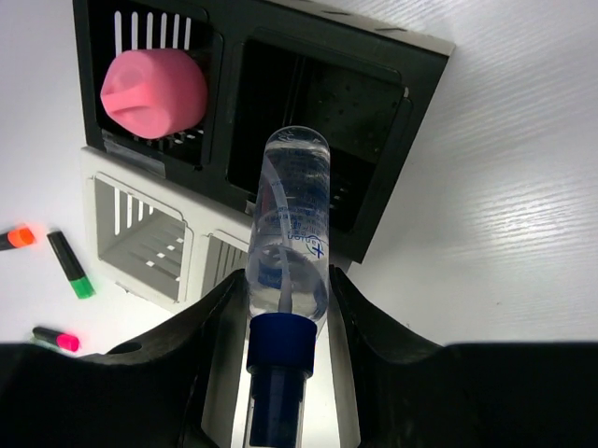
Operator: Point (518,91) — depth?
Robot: 9.7 inches
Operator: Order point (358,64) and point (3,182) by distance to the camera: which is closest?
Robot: Point (358,64)
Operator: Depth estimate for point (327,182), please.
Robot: 6.7 inches
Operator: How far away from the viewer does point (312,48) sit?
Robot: 6.2 inches
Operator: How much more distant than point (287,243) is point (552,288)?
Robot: 6.2 inches
